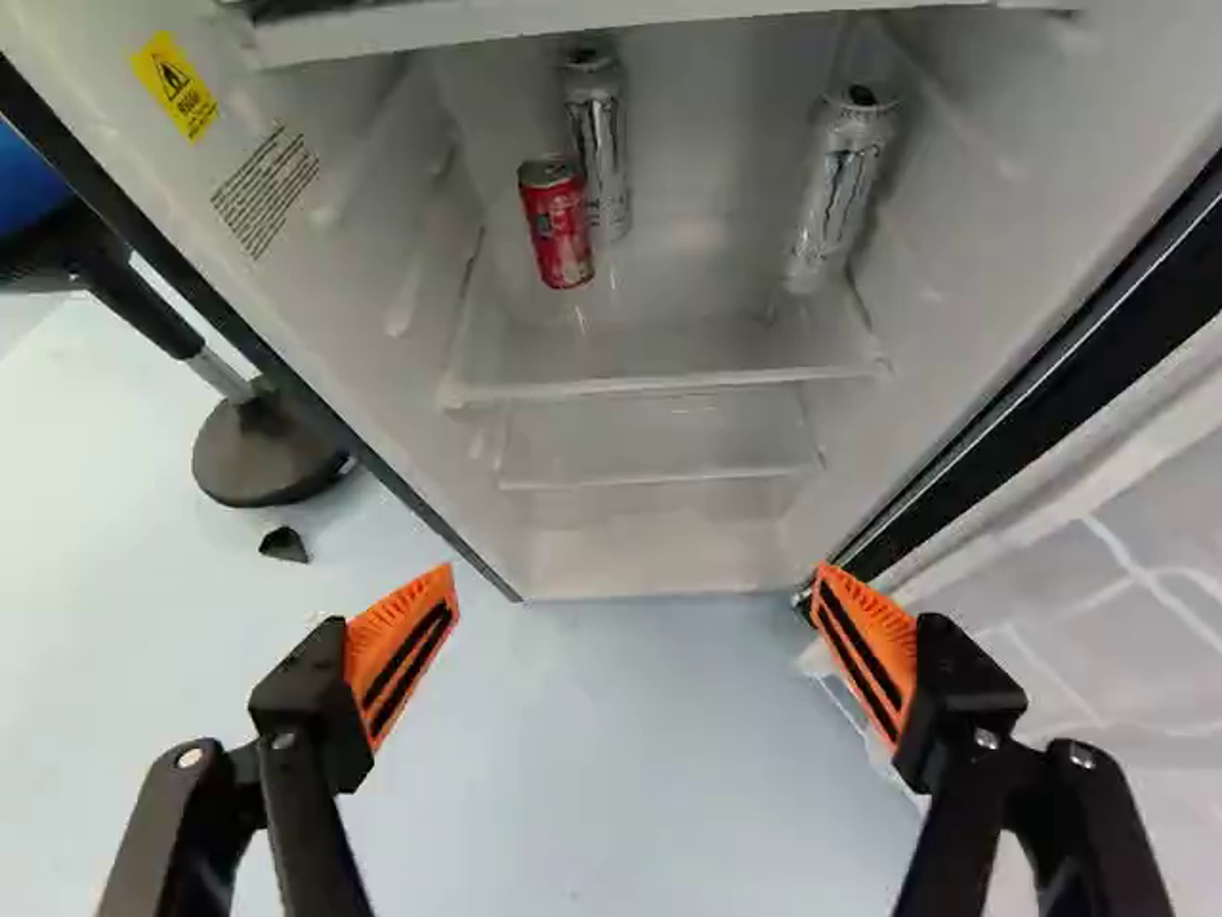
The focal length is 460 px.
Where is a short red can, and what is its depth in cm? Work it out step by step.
Location: (558, 224)
Endpoints: (529, 229), (588, 215)
Size in the image = sqrt((588 - 529)**2 + (229 - 215)**2) = 61 px
Actual size ~ 5.5 cm
Distance from the camera = focal length * actual size / size in the image = 460 * 5.5 / 61 = 41.5 cm
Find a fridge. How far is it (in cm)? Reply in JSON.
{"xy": [327, 287], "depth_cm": 26.4}
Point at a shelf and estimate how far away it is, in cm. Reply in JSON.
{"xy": [659, 381], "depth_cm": 40.0}
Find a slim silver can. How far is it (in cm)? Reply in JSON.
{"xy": [604, 163], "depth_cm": 42.6}
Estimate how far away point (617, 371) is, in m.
0.618
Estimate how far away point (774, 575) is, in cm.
68.8
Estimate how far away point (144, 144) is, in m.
0.158
